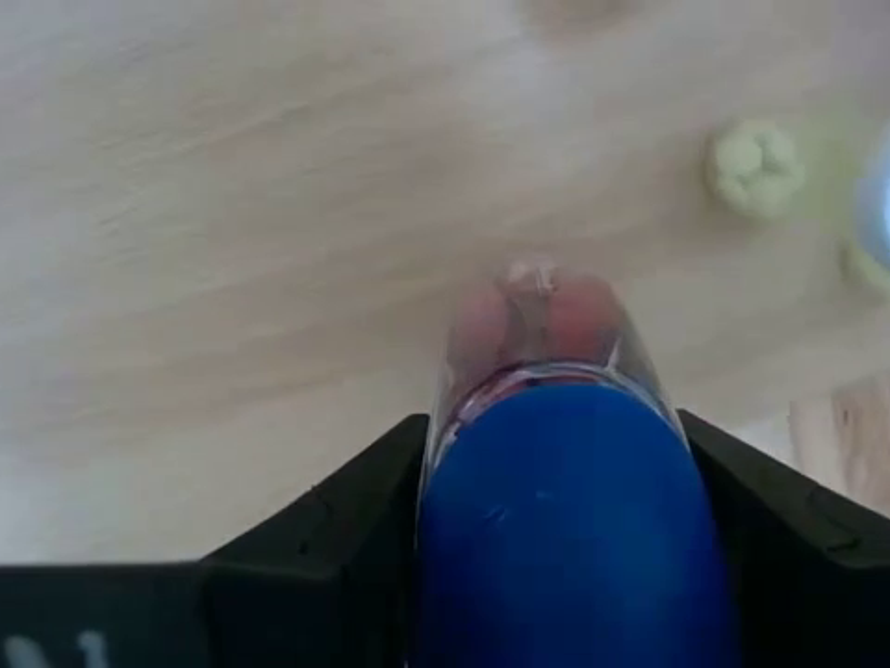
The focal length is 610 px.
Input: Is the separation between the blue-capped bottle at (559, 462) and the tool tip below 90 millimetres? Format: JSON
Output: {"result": true}
